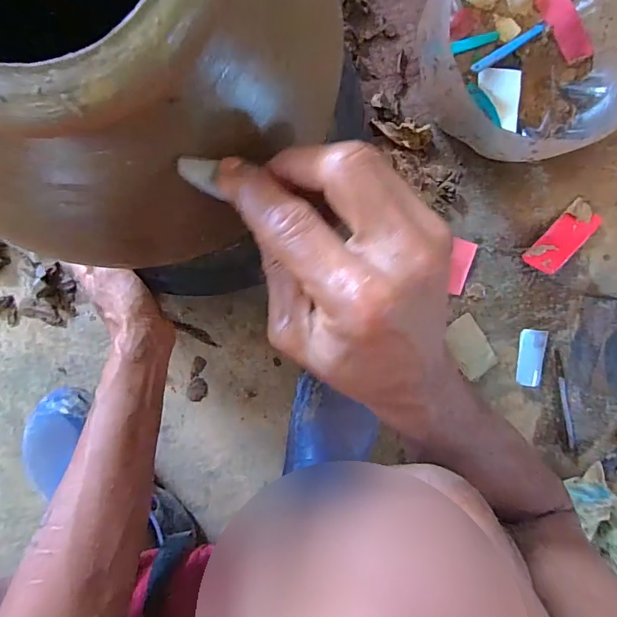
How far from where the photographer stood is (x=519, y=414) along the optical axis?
0.614 meters

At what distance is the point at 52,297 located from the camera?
1.794 ft

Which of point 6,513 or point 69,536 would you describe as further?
point 6,513

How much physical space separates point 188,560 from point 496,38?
681 mm

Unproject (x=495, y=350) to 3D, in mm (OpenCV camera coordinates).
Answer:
(253, 54, 592)

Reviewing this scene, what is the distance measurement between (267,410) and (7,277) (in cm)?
35.5

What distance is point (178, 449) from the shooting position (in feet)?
1.942

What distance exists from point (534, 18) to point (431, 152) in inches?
7.94

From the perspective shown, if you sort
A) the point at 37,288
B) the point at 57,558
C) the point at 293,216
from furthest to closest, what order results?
the point at 37,288 → the point at 57,558 → the point at 293,216

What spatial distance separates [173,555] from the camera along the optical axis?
0.486 metres

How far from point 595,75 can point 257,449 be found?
2.067 feet

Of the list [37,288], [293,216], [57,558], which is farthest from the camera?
[37,288]

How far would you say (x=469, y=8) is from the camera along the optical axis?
1.659 feet

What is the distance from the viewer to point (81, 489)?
1.197 ft

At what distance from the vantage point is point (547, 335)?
0.589 meters

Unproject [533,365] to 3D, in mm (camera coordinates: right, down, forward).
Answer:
(306, 74, 596)

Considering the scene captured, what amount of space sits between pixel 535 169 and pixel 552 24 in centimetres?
17.6

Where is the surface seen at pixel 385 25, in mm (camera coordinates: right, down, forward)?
(97, -350, 511)

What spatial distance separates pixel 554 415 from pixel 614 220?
0.904 feet

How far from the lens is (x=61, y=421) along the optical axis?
52.3 cm

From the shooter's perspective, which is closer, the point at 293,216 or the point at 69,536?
the point at 293,216

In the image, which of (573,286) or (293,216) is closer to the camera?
(293,216)

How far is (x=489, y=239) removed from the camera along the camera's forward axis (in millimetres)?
567
